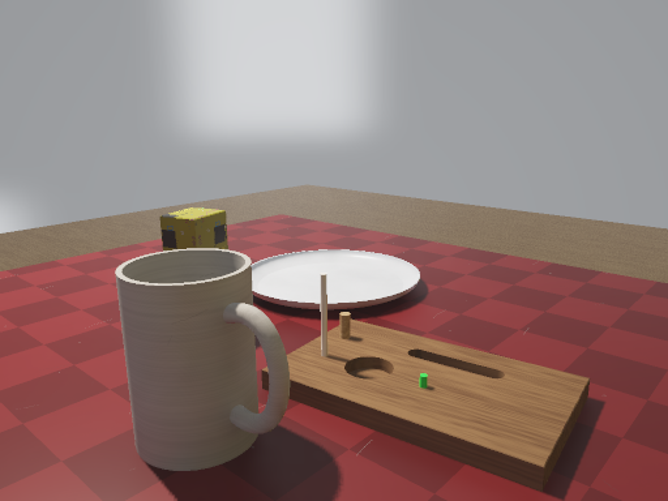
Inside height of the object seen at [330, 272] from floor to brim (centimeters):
1.1 cm
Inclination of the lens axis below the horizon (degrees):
15 degrees
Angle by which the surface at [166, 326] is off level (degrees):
90 degrees
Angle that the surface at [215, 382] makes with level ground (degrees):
90 degrees
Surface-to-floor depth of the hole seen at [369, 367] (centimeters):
0.9 cm
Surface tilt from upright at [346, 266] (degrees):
88 degrees
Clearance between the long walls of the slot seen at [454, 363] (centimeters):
1.3 cm
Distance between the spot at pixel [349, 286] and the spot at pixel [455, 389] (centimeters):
23.4 cm
